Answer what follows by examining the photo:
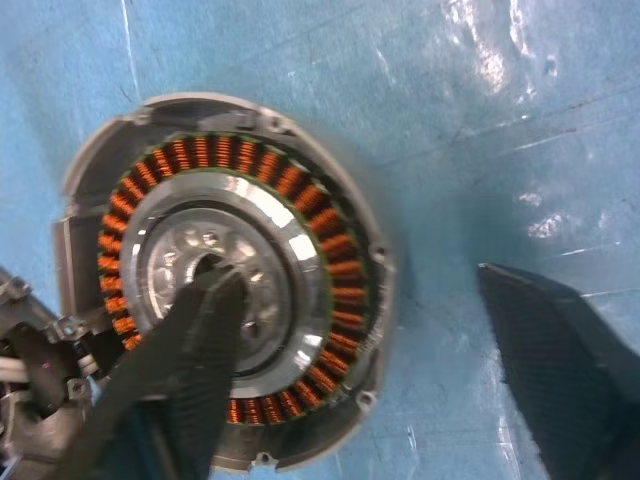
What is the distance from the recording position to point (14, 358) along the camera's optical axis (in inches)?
3.90

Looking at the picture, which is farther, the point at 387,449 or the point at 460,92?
the point at 387,449

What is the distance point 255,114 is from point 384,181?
0.039m

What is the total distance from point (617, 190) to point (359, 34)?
2.89 inches

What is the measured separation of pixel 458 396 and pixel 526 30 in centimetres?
9.9

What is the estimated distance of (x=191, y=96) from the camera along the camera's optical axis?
96 mm

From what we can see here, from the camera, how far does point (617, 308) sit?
9.7cm

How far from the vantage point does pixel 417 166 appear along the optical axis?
4.12 inches

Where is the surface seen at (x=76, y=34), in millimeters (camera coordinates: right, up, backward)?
(-82, 70, -130)

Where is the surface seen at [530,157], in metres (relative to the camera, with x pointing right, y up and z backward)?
(0.051, 0.021, -0.096)

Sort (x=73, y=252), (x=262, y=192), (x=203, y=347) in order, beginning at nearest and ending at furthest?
(x=203, y=347) → (x=262, y=192) → (x=73, y=252)

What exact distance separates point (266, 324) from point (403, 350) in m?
0.045

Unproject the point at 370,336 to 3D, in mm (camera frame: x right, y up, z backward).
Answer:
(12, -23, -96)

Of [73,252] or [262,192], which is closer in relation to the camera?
[262,192]

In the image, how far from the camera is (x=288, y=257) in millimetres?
95

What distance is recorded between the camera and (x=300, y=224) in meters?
0.093

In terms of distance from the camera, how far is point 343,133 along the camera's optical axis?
4.29 inches

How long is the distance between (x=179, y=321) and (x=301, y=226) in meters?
0.035

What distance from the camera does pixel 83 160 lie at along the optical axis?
0.101 metres

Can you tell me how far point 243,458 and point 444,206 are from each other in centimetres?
8.9

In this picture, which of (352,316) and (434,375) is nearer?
(352,316)

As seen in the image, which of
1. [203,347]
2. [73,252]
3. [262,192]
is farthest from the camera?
[73,252]

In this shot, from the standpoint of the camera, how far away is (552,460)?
72mm
